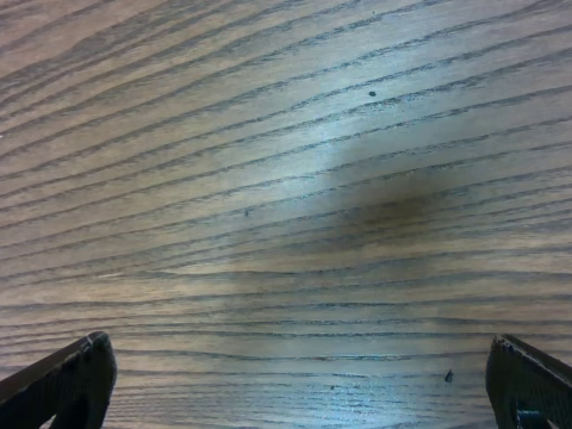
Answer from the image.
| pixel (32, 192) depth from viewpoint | 7in |
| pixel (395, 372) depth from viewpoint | 6in |
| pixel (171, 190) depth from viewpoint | 6in |
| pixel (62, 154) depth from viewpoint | 7in |
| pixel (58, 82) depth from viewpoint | 7in |
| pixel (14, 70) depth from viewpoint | 7in |
